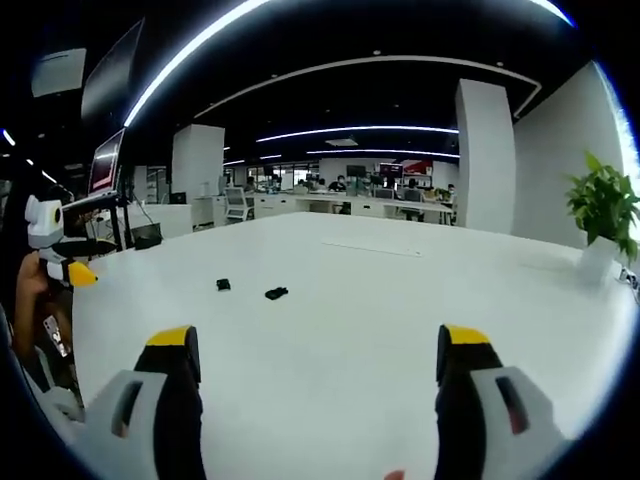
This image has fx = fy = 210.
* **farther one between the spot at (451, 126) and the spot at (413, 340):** spot at (451, 126)
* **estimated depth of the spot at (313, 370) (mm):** 163
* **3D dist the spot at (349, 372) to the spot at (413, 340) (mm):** 86
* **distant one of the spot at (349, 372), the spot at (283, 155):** spot at (283, 155)
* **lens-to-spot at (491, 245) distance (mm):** 569
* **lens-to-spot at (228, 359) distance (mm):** 164
